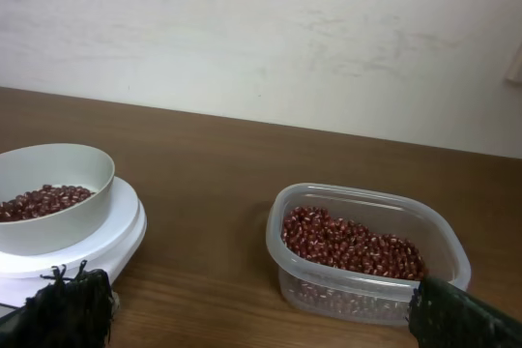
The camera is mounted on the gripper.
How deep is the bowl @ (14,173) relative to the fingertips, in the gripper's pointing direction? Give it in centimetres. Just the number.
19.6
Looking at the image, is the scale @ (1,280) situated on the gripper's left or right?
left
What's the forward offset of the scale @ (1,280) from the fingertips along the tool axis? Give it in centimetres. Just the number.
11.7
